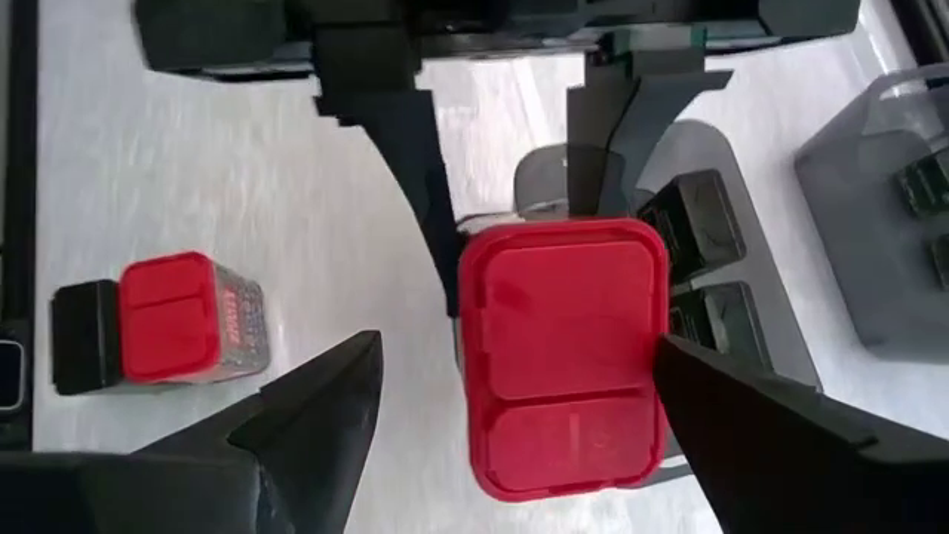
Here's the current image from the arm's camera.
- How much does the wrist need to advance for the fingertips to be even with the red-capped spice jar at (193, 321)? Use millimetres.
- 129 mm
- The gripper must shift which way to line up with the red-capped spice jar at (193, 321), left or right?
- left
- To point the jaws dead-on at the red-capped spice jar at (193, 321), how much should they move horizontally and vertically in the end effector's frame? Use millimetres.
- 162 mm left / 58 mm down
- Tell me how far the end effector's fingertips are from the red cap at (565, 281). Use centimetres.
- 2.0 cm
